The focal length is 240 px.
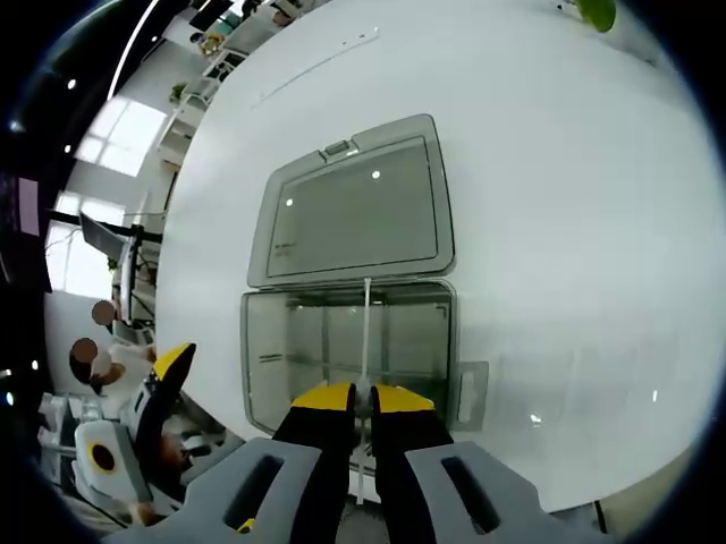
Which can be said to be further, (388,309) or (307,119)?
(307,119)

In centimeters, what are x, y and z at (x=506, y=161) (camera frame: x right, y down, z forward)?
(10.3, -8.3, 13.6)

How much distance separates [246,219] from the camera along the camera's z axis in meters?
0.28

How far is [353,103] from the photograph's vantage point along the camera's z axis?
0.22 metres

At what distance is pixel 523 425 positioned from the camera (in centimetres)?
10.8

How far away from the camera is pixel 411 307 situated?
0.16 meters

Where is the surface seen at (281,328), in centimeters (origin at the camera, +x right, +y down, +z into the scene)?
(-7.7, 4.8, 21.2)

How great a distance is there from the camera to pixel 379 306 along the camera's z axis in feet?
0.56

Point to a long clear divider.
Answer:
(365,329)

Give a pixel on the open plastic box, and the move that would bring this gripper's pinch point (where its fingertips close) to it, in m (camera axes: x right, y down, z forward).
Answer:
(246, 341), offset (-0.101, -0.008, 0.051)

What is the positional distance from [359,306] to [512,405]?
5.16 inches

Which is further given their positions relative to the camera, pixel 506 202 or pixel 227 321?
pixel 227 321

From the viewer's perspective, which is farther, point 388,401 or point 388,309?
point 388,309

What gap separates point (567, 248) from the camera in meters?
0.11

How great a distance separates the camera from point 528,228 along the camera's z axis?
0.414 feet

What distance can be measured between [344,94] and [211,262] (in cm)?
30.3

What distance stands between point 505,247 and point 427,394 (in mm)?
110

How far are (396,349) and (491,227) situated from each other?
105 mm

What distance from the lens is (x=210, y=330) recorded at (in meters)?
0.30
